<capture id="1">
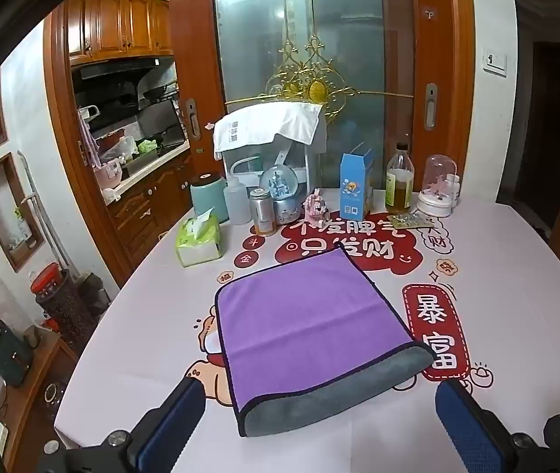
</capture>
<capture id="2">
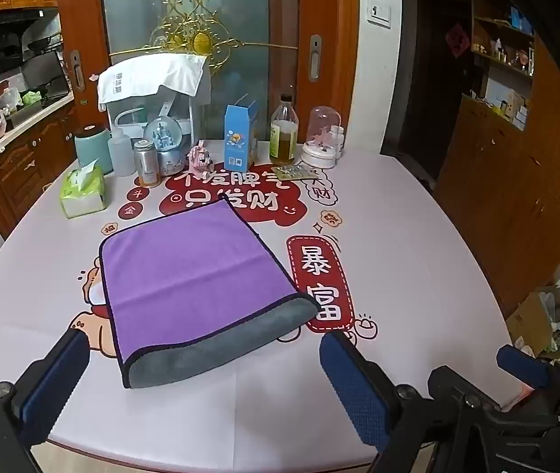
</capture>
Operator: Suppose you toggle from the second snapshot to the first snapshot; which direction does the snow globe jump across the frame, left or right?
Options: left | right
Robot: right
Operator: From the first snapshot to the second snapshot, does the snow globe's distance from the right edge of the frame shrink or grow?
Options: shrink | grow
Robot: grow
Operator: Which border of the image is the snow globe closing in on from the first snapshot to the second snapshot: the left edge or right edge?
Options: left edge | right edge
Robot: left edge
